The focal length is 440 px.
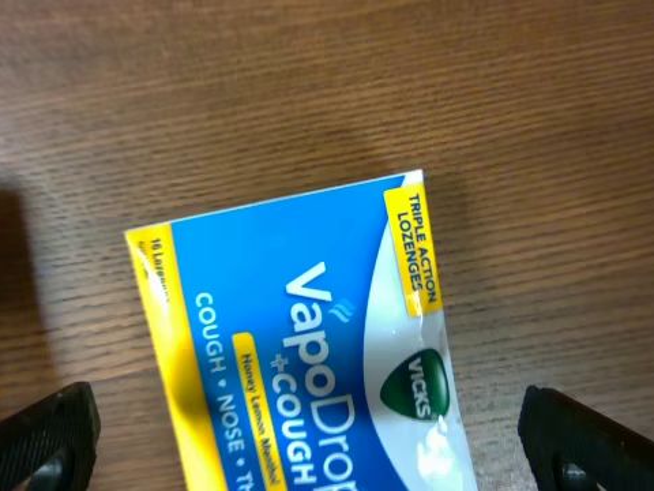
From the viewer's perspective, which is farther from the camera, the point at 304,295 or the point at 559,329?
the point at 559,329

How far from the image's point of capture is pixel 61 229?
0.458 feet

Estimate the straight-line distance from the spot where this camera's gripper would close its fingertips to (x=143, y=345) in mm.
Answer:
75

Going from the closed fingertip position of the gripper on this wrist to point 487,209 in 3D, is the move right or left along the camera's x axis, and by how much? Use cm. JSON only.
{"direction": "right", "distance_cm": 5.5}

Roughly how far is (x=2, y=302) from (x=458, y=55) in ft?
0.551

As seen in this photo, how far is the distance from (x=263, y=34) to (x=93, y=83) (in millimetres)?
56

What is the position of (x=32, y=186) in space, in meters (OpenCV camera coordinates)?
(-0.094, -0.019, 0.138)

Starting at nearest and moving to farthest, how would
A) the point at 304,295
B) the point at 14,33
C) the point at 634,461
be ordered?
1. the point at 634,461
2. the point at 304,295
3. the point at 14,33

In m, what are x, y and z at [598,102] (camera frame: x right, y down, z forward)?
(0.091, -0.048, 0.147)

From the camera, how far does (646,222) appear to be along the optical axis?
0.150 m

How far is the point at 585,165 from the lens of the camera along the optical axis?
0.486 ft

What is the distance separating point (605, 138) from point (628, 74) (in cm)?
2.3

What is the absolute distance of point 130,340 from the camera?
0.142 meters

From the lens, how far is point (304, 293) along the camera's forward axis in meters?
0.109

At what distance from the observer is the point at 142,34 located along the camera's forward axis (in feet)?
0.454

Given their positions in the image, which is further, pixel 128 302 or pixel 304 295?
pixel 128 302

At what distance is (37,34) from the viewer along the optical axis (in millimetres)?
137

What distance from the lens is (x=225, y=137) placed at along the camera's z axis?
14.1 centimetres

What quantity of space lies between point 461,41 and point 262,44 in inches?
2.55

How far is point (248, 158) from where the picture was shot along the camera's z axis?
142mm

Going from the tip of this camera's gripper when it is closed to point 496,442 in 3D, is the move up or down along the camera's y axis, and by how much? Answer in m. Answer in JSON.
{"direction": "down", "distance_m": 0.033}

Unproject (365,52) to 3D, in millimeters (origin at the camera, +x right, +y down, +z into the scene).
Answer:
(13, -62, 143)

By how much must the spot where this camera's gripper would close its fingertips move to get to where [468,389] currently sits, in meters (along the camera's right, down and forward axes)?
(0.049, 0.014, 0.055)

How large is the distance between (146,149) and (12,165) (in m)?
0.043

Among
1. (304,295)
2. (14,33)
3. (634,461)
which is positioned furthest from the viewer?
(14,33)

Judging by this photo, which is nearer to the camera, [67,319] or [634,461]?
[634,461]

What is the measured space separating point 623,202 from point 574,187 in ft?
0.059
